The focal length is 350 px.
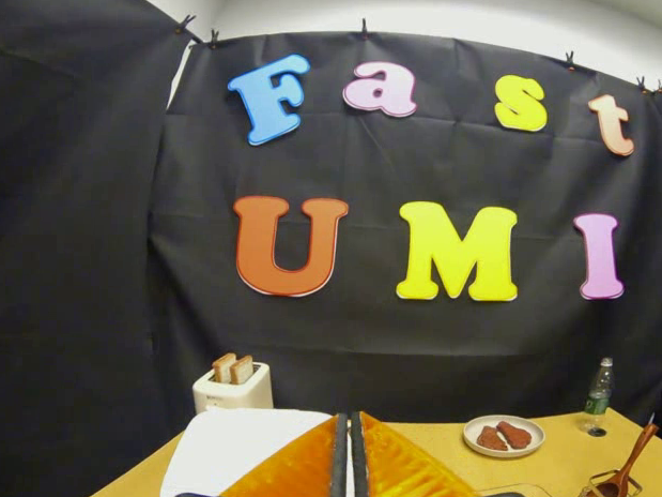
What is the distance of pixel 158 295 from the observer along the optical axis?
0.901 metres

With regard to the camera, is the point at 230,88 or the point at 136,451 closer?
the point at 136,451

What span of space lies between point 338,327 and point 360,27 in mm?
1133

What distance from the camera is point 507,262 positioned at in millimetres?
861

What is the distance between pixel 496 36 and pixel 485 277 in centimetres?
101.5

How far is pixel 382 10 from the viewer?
0.971 meters

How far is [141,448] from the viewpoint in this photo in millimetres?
748

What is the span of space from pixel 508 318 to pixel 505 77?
886mm

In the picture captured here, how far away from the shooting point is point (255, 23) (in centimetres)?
101.9

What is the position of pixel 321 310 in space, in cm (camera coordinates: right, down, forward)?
(-2.7, 18.4, 88.9)

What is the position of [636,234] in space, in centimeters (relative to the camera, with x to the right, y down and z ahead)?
(99.3, -7.4, 78.1)

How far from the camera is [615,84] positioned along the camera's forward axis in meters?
0.823

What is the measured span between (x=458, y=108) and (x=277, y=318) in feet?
2.887

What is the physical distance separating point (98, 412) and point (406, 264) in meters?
0.982

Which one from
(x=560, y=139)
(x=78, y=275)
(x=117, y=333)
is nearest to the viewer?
(x=78, y=275)

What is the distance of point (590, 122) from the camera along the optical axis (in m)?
0.843

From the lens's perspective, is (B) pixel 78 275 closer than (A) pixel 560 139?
Yes

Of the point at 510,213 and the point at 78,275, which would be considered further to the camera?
the point at 510,213

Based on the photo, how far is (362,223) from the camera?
0.918 meters

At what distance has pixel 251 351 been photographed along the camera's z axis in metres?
0.878

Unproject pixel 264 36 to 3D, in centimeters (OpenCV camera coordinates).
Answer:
(-25.6, -85.5, 98.1)

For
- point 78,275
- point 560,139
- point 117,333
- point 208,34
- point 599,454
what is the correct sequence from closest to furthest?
point 599,454, point 78,275, point 117,333, point 560,139, point 208,34

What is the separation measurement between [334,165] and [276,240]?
0.945 ft
